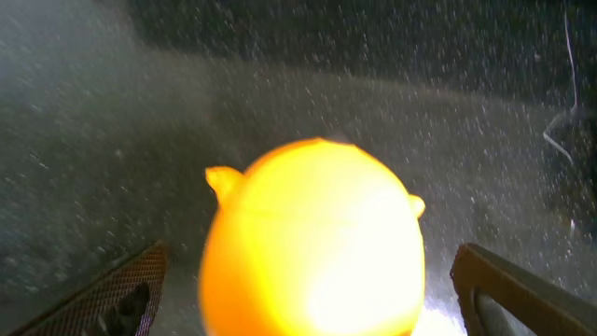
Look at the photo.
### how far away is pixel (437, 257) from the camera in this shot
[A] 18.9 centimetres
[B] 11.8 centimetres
[A] 18.9 centimetres

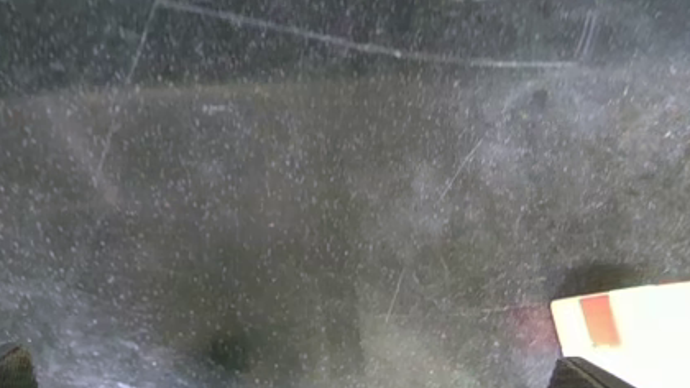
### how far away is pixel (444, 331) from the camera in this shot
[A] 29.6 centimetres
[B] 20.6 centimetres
[A] 29.6 centimetres

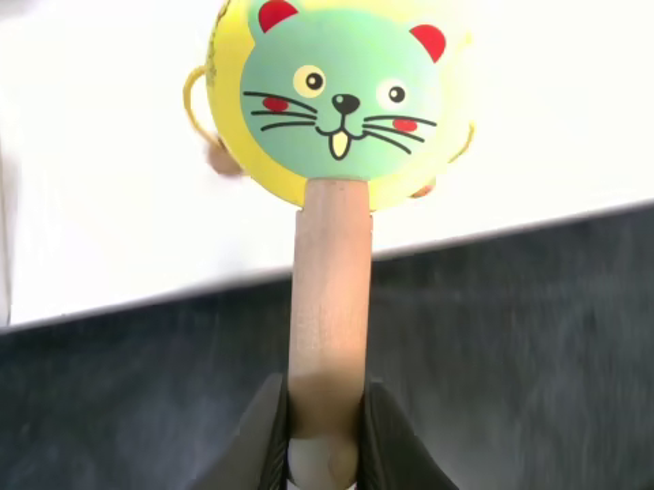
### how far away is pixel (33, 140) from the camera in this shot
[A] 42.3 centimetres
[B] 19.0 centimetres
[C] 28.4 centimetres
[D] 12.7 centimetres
[B] 19.0 centimetres

